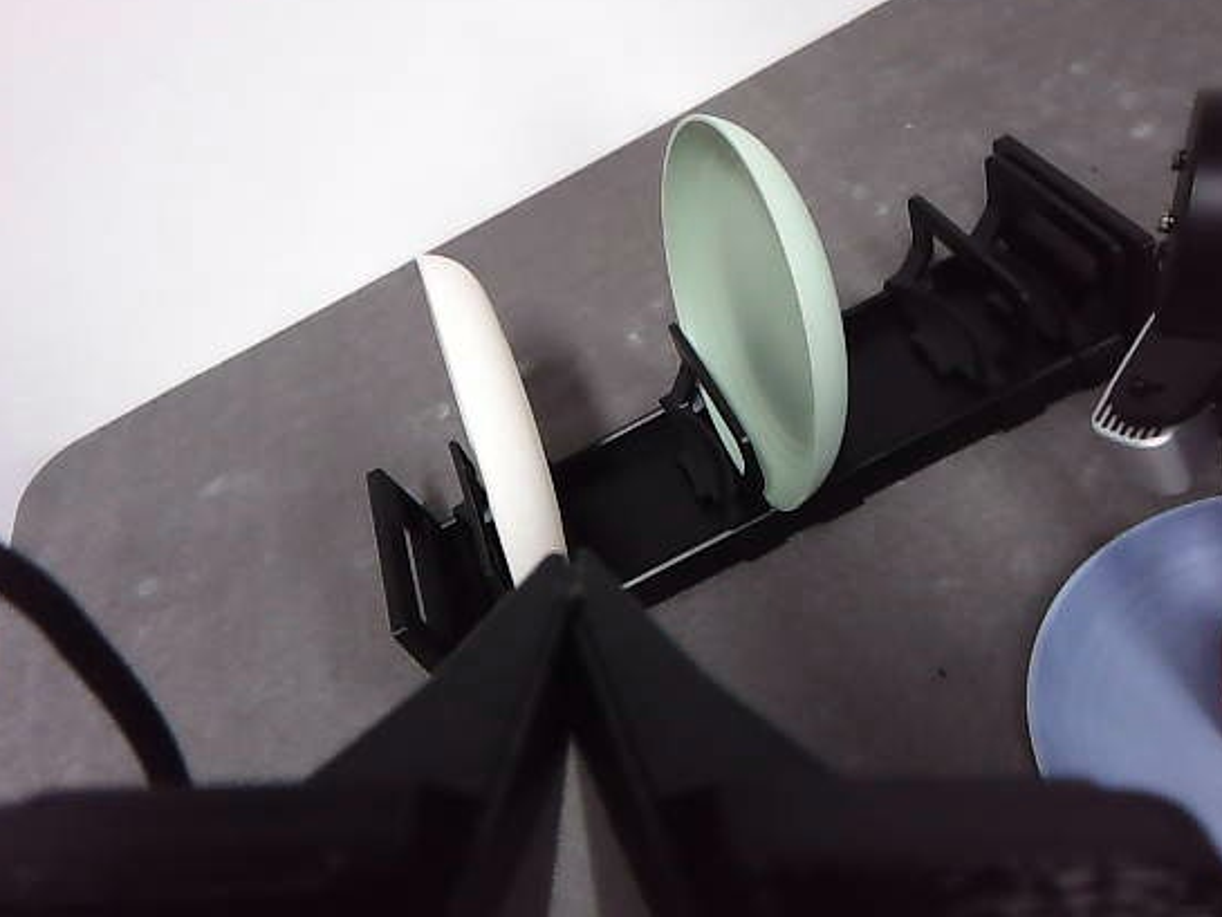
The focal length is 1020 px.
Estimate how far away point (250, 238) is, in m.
0.817
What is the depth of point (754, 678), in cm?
49.1
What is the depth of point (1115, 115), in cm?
64.3
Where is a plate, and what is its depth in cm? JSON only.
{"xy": [754, 290], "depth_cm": 53.0}
